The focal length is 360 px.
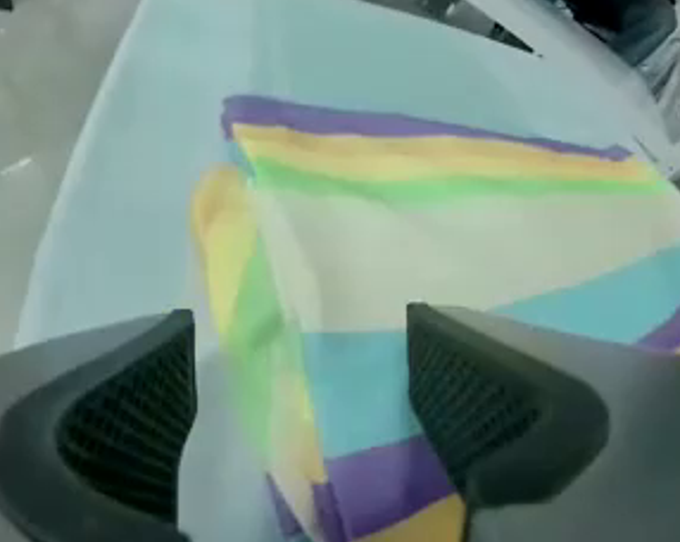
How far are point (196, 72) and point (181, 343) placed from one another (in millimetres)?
185

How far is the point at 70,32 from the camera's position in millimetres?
895

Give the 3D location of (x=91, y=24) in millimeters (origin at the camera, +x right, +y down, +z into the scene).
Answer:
(-965, -877, 945)

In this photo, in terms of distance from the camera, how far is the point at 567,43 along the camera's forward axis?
28.62 inches

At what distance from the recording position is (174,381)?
0.08 metres

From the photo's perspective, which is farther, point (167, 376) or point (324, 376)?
point (324, 376)

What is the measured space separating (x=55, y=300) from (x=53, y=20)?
5.106ft

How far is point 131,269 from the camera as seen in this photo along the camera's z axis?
0.13 meters

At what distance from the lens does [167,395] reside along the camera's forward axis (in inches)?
3.15

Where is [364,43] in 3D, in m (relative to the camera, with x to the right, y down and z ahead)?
(0.028, -0.202, 0.280)

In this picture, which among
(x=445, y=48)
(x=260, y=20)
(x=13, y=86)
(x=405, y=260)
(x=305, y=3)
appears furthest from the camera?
(x=13, y=86)

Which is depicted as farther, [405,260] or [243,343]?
[405,260]

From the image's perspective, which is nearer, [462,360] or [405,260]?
[462,360]

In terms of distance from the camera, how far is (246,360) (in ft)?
0.44

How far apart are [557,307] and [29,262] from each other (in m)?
0.92

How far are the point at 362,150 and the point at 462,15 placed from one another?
73.42 inches

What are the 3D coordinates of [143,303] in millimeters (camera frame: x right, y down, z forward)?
(-74, 16, 131)

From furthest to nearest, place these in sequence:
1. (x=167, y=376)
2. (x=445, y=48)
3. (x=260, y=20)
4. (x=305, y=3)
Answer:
(x=445, y=48), (x=305, y=3), (x=260, y=20), (x=167, y=376)

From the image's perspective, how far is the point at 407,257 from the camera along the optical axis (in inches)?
6.74

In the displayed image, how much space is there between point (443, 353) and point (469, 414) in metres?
0.01

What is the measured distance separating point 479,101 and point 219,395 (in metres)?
0.32

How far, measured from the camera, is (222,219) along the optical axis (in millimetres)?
144

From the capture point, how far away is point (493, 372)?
71mm
